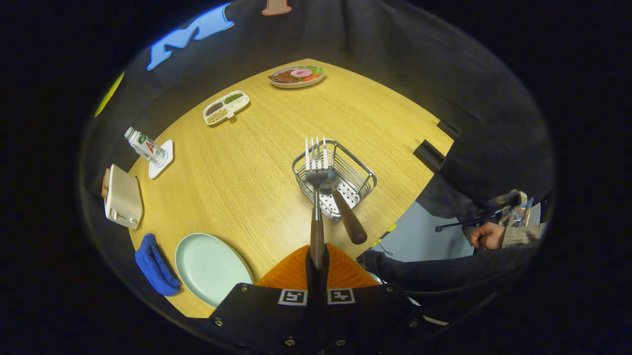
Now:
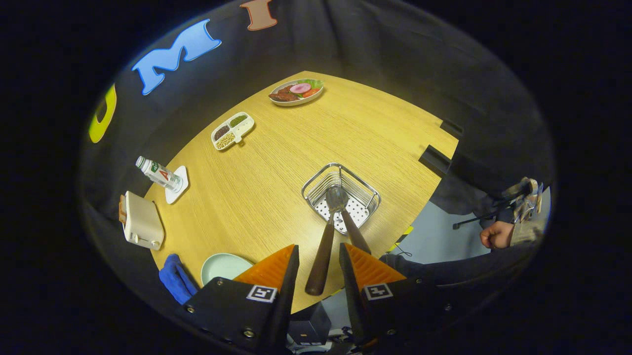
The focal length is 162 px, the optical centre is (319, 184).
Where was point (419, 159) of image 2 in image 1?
[414, 153]
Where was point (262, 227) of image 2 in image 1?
[244, 205]
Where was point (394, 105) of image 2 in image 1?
[394, 99]
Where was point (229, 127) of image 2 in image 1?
[223, 104]
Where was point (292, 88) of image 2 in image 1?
[293, 72]
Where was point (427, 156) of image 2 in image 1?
[422, 150]
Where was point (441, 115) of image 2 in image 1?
[439, 115]
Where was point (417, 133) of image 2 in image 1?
[414, 128]
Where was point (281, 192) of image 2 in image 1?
[268, 170]
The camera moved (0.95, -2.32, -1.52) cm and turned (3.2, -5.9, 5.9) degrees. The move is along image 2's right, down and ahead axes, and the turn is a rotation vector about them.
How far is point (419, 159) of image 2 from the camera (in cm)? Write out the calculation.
Match in image 1: (414, 153)
Lens distortion: too large to triangulate
Depth by eye ≈ 28.7 cm
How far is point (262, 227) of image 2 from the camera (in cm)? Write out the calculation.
Match in image 1: (244, 205)
Lens distortion: too large to triangulate
Depth by eye ≈ 28.9 cm
